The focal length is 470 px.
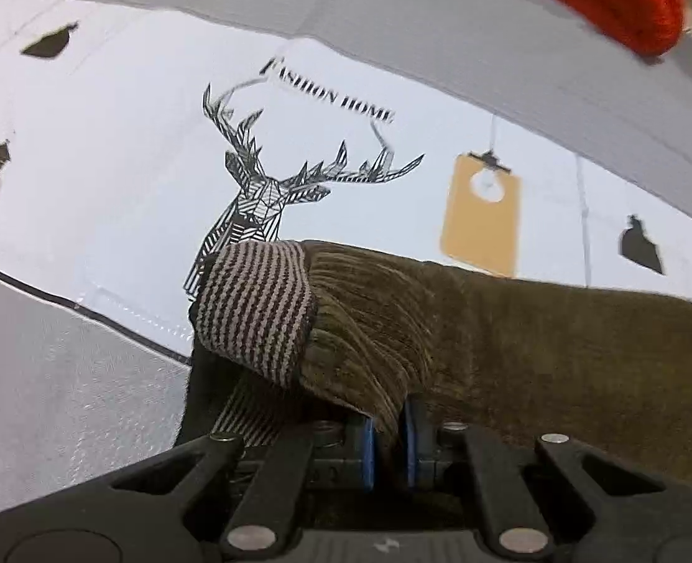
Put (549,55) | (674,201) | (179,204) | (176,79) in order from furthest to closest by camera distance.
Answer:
1. (549,55)
2. (674,201)
3. (176,79)
4. (179,204)

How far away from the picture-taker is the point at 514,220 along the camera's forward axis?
347 millimetres

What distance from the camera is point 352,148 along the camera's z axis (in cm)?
35.0

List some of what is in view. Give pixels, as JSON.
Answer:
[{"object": "dark olive-brown corduroy pants", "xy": [622, 368]}, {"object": "striped grey-and-black ribbed cuff", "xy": [253, 305]}]

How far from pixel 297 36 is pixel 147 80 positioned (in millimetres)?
157

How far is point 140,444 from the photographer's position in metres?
0.21

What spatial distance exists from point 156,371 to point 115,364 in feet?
0.08

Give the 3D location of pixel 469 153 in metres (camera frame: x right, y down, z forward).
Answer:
(0.104, -0.109, 0.377)

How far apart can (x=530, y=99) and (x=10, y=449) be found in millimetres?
539

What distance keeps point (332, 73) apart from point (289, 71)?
0.04 metres

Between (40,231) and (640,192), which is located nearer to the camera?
(40,231)

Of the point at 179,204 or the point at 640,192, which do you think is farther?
the point at 640,192

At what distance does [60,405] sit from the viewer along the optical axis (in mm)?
213

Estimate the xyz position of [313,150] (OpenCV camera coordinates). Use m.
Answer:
(-0.026, -0.097, 0.340)

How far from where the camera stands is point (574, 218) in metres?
0.37

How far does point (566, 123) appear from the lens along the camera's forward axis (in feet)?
1.46

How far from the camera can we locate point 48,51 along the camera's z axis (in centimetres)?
35.4

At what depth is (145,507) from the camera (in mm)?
68
